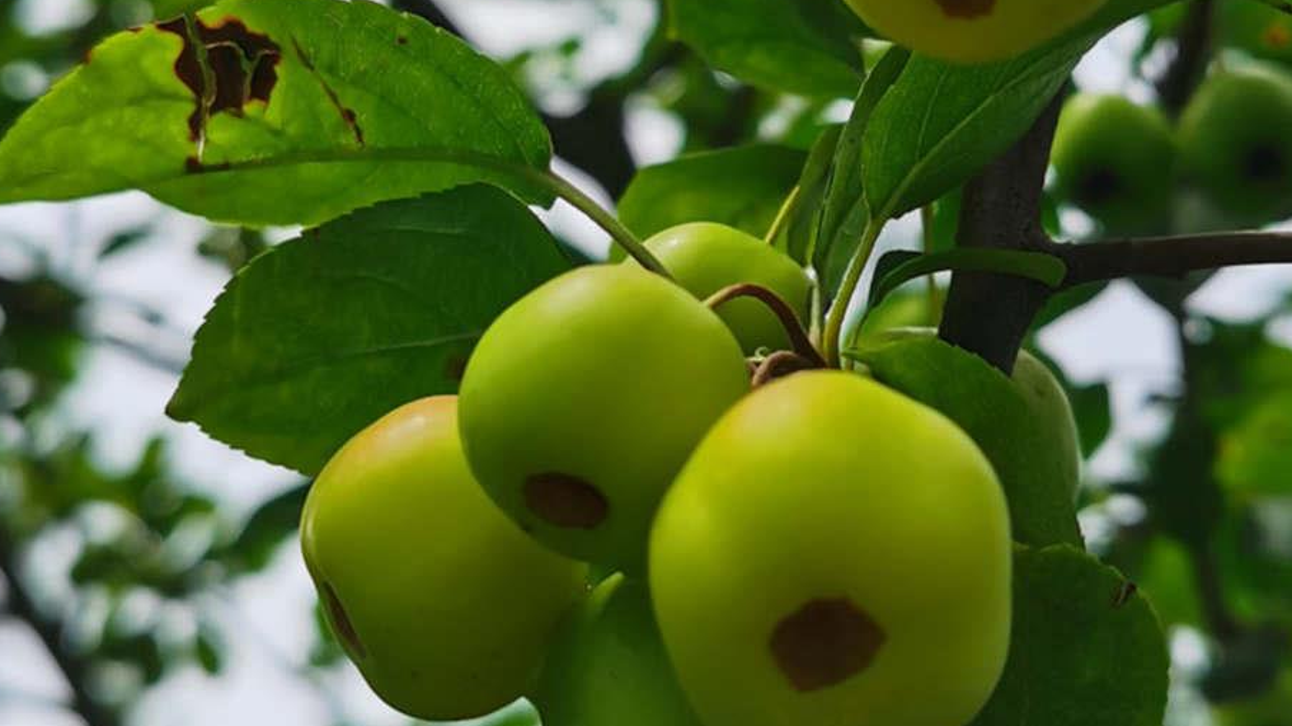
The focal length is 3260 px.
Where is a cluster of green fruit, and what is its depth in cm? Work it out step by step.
Pixel: (698, 562)
Edges: (372, 425), (978, 705)
Apparent span = sqrt((978 - 372)^2 + (705 - 425)^2) = 668 px
Real span ≈ 4.5 cm
Distance from the camera = focal length * real span / apparent span = 3260 * 4.5 / 668 = 22.0 cm
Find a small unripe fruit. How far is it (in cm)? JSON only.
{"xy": [832, 576], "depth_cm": 20.5}
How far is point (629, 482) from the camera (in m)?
0.221
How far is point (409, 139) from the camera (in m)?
0.255
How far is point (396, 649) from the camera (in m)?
0.235
